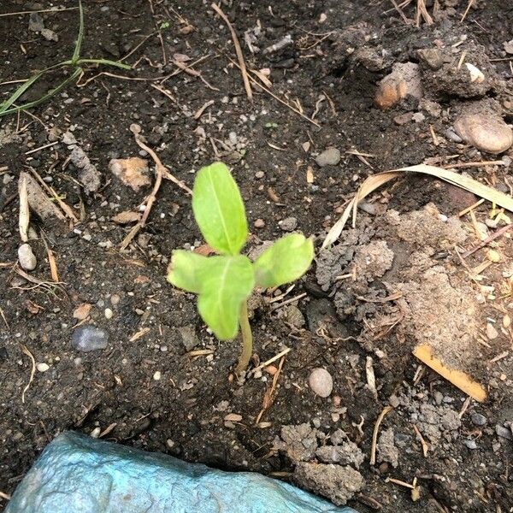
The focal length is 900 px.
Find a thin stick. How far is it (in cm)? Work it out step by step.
Location: (156, 185)
Edges: (123, 249), (139, 127)
Size in the image = sqrt((139 - 123)^2 + (249 - 127)^2) = 123 px
Real size ≈ 6.4 cm
Depth = focal length * real size / size in the image = 900 * 6.4 / 123 = 46.8 cm
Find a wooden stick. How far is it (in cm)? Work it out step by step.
Location: (376, 433)
Edges: (370, 463), (385, 406)
Size in the image = sqrt((385 - 370)^2 + (463 - 406)^2) = 59 px
Real size ≈ 2.7 cm
Depth = focal length * real size / size in the image = 900 * 2.7 / 59 = 41.2 cm
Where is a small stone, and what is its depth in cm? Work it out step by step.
Location: (485, 132)
Edges: (455, 121), (512, 142)
Size in the image = sqrt((512 - 455)^2 + (142 - 121)^2) = 61 px
Real size ≈ 3.2 cm
Depth = focal length * real size / size in the image = 900 * 3.2 / 61 = 47.2 cm
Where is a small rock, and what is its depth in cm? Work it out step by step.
Location: (399, 85)
Edges: (375, 103), (418, 69)
Size in the image = sqrt((418 - 375)^2 + (103 - 69)^2) = 55 px
Real size ≈ 3.0 cm
Depth = focal length * real size / size in the image = 900 * 3.0 / 55 = 49.1 cm
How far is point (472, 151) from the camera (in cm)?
47.8
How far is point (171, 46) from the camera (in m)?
0.520
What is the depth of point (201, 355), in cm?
43.1
